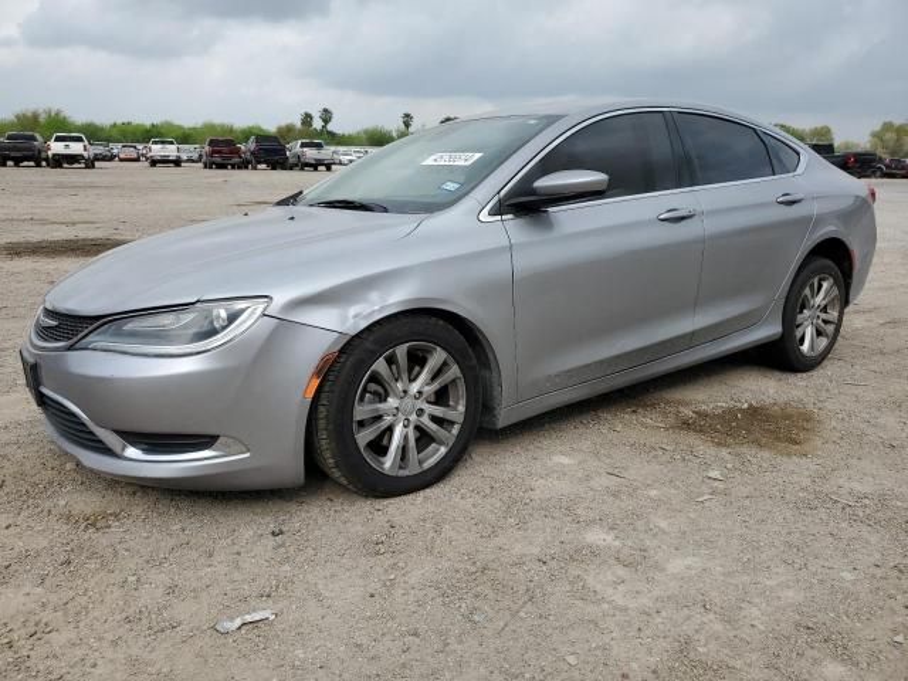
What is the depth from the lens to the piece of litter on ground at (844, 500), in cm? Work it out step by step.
Opposite edges: (828, 495), (855, 505)
Real span across the line of sight ~ 11.2 cm
Apparent span = sqrt((855 - 828)**2 + (505 - 495)**2) = 29 px
Focal length ~ 860 px
Depth = focal length * real span / apparent span = 860 * 11.2 / 29 = 332.1 cm
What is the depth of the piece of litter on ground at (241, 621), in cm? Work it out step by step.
Opposite edges: (214, 630), (276, 612)
Real span across the line of sight ~ 19.2 cm
Apparent span = sqrt((276 - 214)**2 + (630 - 612)**2) = 65 px
Depth = focal length * real span / apparent span = 860 * 19.2 / 65 = 254.0 cm
